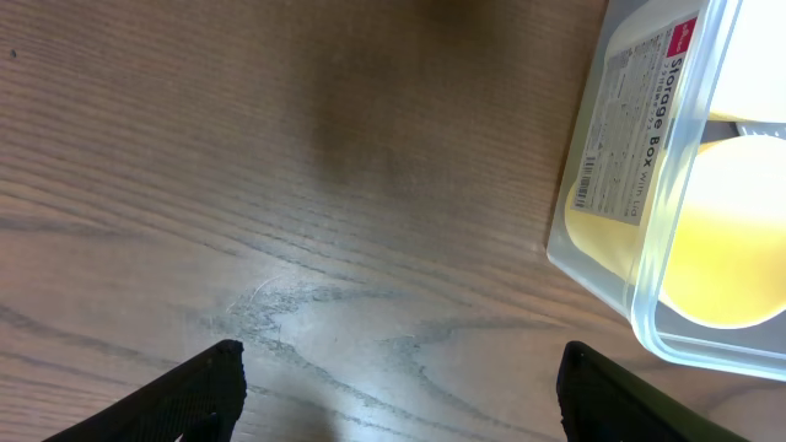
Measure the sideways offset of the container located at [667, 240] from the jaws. I'd say 93mm to the right.
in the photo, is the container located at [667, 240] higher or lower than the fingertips The container located at [667, 240] is higher in the photo.
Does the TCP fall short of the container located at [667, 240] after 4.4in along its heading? no
